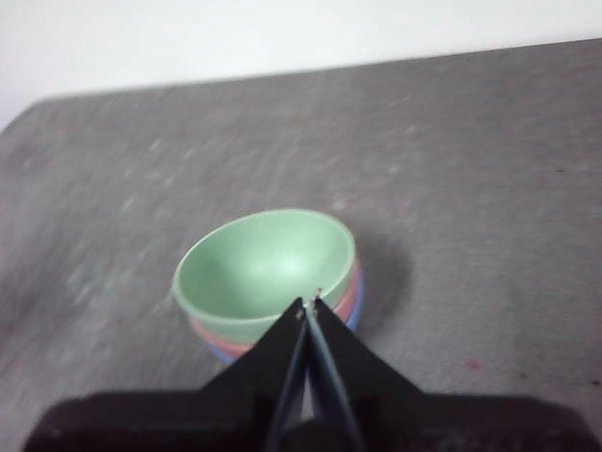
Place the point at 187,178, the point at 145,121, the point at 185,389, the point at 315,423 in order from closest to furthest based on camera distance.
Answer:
the point at 315,423 < the point at 185,389 < the point at 187,178 < the point at 145,121

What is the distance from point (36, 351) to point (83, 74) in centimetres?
62.8

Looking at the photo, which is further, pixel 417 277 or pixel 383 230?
pixel 383 230

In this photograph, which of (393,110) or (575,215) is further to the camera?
(393,110)

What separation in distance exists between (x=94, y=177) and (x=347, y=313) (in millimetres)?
530

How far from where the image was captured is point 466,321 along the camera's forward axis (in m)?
0.396

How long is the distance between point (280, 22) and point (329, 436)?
0.767 meters

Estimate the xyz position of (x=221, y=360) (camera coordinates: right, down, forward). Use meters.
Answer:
(-0.079, 0.133, 0.432)

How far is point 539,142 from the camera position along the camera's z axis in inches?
20.55

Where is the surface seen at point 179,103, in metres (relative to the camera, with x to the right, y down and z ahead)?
(-0.224, -0.227, 0.808)

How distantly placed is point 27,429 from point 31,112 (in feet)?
2.421

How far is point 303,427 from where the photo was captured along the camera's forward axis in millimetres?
73

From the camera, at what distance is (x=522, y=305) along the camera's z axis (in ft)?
1.287

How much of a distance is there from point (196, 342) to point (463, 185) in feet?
1.137

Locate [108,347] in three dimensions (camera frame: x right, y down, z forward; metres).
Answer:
(-0.207, 0.131, 0.473)

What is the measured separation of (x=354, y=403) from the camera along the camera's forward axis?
0.236 ft

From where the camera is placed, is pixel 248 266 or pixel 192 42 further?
pixel 192 42

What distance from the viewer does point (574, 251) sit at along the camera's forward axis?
1.364 feet

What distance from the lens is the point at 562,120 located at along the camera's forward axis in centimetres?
53.8

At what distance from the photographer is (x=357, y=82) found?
2.346ft

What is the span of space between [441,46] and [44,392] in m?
0.726

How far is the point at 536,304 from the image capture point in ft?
1.281

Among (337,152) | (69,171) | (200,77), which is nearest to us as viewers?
(337,152)
